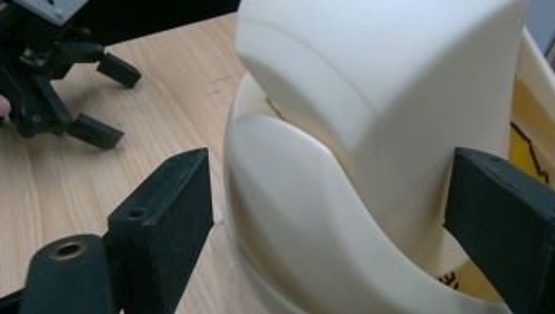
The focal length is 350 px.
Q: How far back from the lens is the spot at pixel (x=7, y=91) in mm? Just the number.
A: 284
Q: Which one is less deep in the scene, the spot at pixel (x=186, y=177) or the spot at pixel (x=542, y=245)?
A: spot at pixel (x=542, y=245)
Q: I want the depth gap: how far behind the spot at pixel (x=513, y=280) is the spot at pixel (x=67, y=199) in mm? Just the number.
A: 227
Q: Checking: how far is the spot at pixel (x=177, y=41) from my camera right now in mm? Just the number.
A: 471
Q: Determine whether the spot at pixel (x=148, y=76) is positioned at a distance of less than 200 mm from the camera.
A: No.
